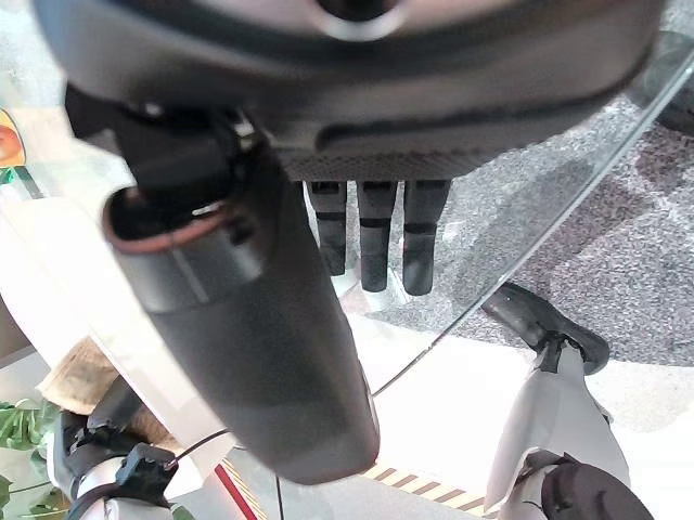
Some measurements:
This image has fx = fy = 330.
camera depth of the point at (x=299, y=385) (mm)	80
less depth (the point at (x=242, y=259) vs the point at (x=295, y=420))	point at (x=242, y=259)
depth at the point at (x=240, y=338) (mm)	69
